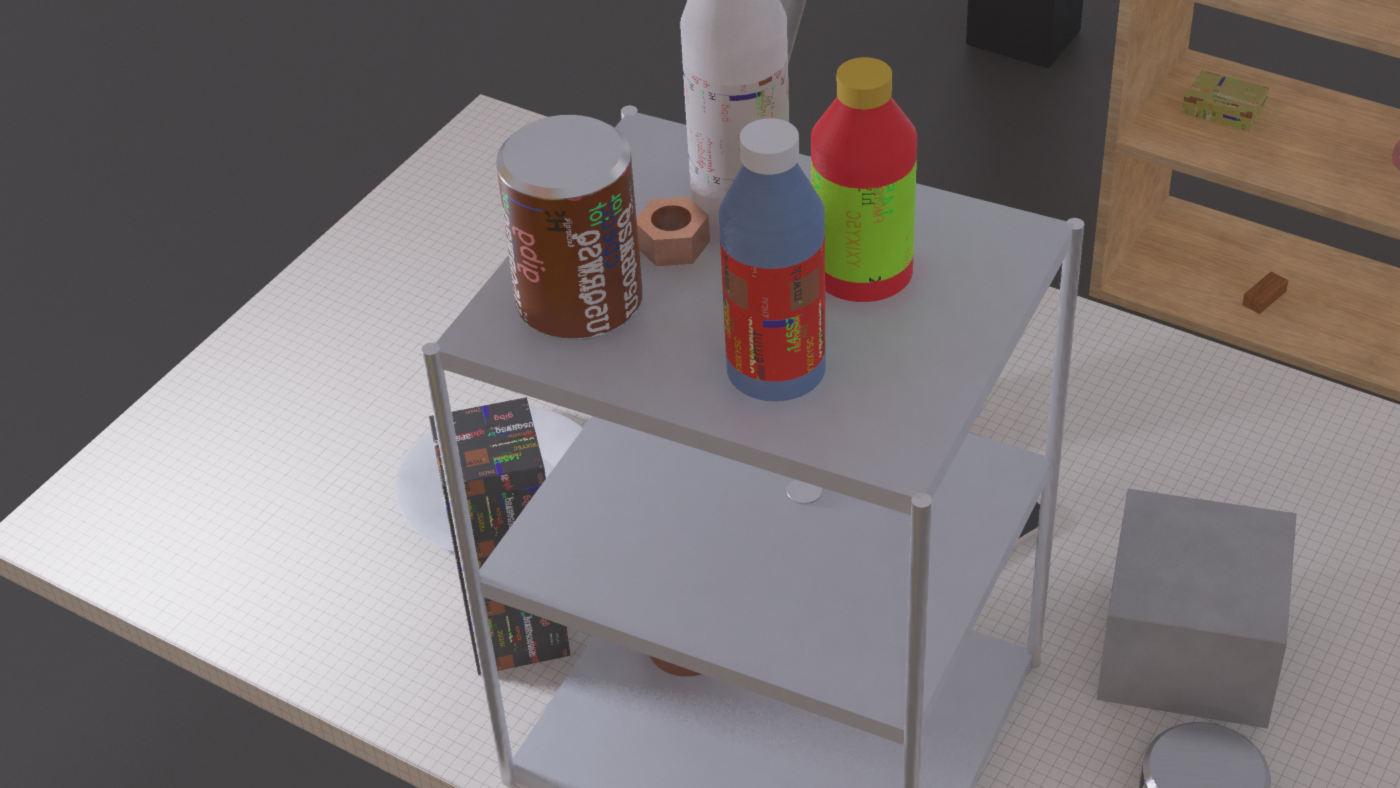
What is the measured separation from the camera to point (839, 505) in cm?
138.5

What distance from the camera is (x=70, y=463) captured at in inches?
68.97

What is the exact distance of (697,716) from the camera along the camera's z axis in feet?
4.970

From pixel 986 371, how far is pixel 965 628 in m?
0.200

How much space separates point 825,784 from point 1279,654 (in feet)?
1.055

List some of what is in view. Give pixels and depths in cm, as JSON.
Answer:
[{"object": "coin", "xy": [803, 492], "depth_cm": 139.2}, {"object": "nut", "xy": [672, 231], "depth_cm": 125.0}]

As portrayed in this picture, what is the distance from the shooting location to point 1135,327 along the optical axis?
181.1 cm

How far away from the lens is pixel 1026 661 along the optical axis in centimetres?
153.7

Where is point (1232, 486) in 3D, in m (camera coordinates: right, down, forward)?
(0.419, 0.073, 1.672)

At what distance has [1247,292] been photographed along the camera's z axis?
297.7cm

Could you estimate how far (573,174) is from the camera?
1148mm

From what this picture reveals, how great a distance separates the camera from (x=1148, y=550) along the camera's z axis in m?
1.502

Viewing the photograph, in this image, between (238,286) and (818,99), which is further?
(818,99)

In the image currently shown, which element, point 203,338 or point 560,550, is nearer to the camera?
point 560,550

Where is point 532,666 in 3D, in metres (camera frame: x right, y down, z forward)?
(-0.124, 0.202, 1.573)

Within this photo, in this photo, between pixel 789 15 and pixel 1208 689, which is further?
pixel 789 15

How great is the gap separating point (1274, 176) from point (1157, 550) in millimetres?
1404

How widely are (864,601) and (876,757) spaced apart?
20.1 cm
